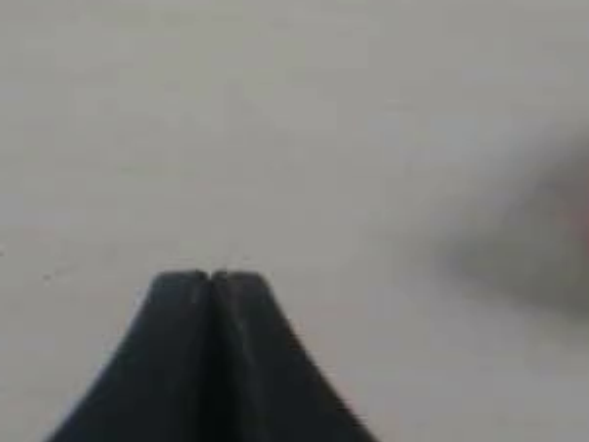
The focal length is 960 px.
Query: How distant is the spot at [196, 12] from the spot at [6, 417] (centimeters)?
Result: 30.1 centimeters
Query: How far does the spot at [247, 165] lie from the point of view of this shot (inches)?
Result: 17.9 inches
